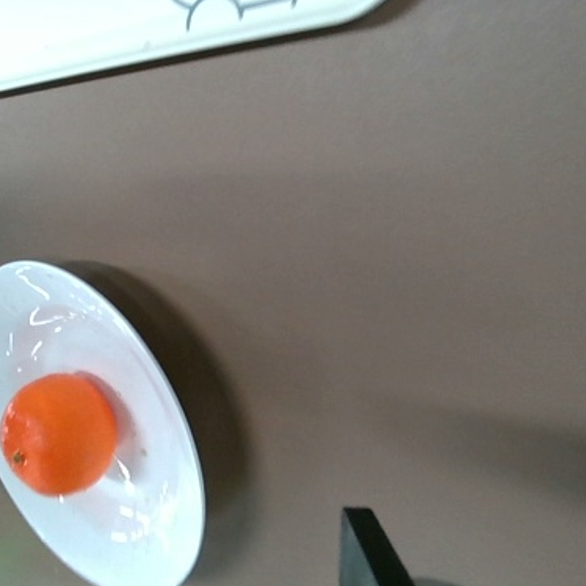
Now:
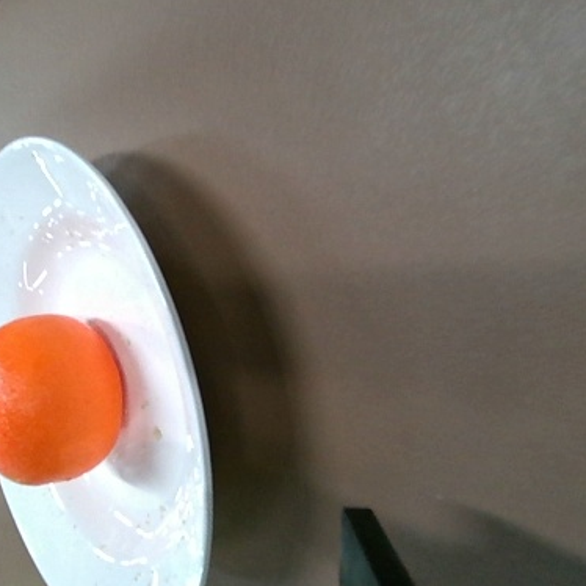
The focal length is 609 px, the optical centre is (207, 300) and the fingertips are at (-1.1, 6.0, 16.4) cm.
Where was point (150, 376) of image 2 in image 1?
[136, 414]
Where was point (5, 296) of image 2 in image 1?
[2, 354]
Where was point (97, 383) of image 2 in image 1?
[101, 423]
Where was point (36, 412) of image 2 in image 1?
[63, 450]
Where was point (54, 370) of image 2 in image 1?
[72, 419]
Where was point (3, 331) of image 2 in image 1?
[30, 394]
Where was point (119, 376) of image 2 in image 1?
[112, 415]
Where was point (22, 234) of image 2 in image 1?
[17, 317]
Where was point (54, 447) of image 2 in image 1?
[75, 471]
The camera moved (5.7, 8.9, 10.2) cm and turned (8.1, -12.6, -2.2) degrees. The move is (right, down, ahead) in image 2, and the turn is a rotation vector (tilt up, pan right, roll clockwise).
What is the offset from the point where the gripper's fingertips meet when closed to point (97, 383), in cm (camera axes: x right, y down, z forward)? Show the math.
Same point in image 1: (101, 423)
Lens distortion: small
With the camera's turn undone = (101, 423) rotated by (-8.1, 12.6, 2.2) degrees = (228, 512)
Disparity in x = 228 − 97 = 131 px
Pixels from centre = 228 − 207 = 21 px
Depth = (focal length × move right − pixels from centre × move ahead) ÷ disparity = (609 × 5.7 − 21 × 10.2) ÷ 131 = (3471.3 − 214.2) ÷ 131 = 3257.1 ÷ 131 = 24.9 cm
Right of the camera = (x − centre x) × depth ÷ focal length = (97 − 207) × 24.9 ÷ 609 = -4.5 cm
Down from the camera = (y − centre y) × depth ÷ focal length = (383 − 300) × 24.9 ÷ 609 = 3.4 cm
Offset = (right, down, depth) − fingertips = (-4.5, 3.4, 24.9) − (-1.1, 6.0, 16.4) = (-3.4, -2.6, 8.5) cm
Between the fingers? no
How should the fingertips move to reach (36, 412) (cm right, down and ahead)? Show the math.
Same point in image 1: (63, 450)
Lens distortion: small
With the camera's turn undone = (63, 450) rotated by (-8.1, 12.6, 2.2) degrees = (189, 536)
Disparity in x = 189 − 36 = 153 px
Pixels from centre = 189 − 207 = -18 px
Depth = (focal length × move right − pixels from centre × move ahead) ÷ disparity = (609 × 5.7 − (-18) × 10.2) ÷ 153 = (3471.3 − (-183.6)) ÷ 153 = 3654.9 ÷ 153 = 23.9 cm
Right of the camera = (x − centre x) × depth ÷ focal length = (36 − 207) × 23.9 ÷ 609 = -6.7 cm
Down from the camera = (y − centre y) × depth ÷ focal length = (412 − 300) × 23.9 ÷ 609 = 4.4 cm
Offset = (right, down, depth) − fingertips = (-6.7, 4.4, 23.9) − (-1.1, 6.0, 16.4) = (-5.6, -1.6, 7.5) cm
Between the fingers? no
